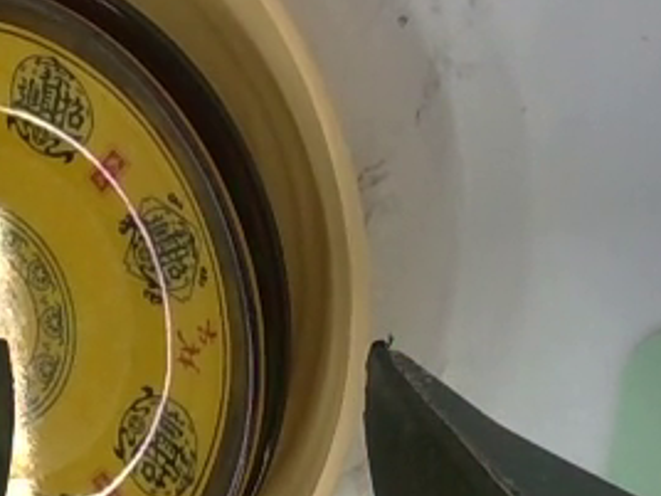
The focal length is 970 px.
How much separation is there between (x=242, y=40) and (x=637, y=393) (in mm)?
100

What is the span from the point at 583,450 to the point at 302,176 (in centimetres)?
7.6

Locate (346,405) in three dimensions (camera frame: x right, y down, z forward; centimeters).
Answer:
(0.3, 2.9, 18.0)

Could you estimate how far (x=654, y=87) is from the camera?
0.597 feet

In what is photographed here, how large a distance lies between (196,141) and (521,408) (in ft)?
0.273

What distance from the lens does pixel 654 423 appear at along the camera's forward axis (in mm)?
190

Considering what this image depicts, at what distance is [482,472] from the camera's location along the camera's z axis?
0.097 meters

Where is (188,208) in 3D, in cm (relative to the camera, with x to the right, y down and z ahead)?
(-2.8, -0.8, 18.8)

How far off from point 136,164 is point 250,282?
0.036 meters

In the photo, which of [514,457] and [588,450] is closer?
[514,457]

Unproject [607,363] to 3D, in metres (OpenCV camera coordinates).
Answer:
(0.052, 0.022, 0.191)

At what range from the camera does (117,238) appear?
20.0cm

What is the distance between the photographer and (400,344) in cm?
20.3

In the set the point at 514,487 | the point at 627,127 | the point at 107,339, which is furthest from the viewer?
the point at 107,339

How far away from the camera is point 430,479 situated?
11.0cm

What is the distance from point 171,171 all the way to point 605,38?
84mm

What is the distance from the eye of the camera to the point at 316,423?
0.188 m

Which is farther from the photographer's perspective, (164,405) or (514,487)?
(164,405)

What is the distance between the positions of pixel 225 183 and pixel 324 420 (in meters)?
0.049

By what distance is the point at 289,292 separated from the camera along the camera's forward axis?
0.189 meters

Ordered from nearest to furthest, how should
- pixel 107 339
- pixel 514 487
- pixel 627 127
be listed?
pixel 514 487, pixel 627 127, pixel 107 339

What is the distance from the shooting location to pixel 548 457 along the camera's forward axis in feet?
0.338

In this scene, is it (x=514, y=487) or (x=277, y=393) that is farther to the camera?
(x=277, y=393)
